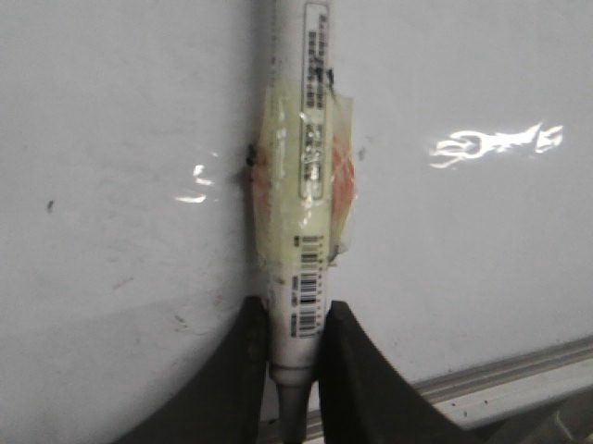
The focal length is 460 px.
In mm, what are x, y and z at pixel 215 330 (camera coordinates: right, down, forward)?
(-23, 36, 128)

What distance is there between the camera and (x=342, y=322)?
0.325 feet

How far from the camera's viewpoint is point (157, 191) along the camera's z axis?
120mm

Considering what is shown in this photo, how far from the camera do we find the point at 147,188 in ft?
0.392

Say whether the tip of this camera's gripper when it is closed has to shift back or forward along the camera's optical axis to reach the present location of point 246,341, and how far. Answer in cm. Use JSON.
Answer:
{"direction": "back", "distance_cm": 2.6}

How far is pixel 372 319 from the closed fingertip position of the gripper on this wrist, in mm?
36

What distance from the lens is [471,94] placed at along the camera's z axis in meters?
0.147

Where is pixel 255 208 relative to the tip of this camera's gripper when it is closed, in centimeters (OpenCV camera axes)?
(-0.9, -3.2, -0.8)

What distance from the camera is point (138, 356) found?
12.3cm

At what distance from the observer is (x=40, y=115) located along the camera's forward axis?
0.366 feet

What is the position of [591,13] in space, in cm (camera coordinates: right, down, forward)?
(10.2, -6.6, 16.0)

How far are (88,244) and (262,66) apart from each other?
65mm

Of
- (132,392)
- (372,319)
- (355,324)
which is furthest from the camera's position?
(372,319)

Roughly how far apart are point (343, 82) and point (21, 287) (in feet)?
0.330

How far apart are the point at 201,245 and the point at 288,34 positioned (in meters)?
0.060

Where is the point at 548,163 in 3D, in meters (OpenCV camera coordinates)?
(0.087, -0.014, 0.159)

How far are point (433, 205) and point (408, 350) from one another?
0.156ft

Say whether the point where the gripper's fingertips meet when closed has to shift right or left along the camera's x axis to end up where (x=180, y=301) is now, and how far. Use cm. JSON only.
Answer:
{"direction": "left", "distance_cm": 3.1}

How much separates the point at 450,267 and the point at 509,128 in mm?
50

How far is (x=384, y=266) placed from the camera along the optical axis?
0.143 metres

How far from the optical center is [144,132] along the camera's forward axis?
4.63 inches

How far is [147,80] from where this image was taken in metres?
0.117

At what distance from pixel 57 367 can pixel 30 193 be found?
0.147 feet

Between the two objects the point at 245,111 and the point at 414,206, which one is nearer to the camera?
the point at 245,111

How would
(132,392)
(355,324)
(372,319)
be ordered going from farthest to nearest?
(372,319) → (132,392) → (355,324)

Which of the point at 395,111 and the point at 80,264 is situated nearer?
the point at 80,264

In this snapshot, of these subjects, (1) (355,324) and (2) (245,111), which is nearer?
(1) (355,324)
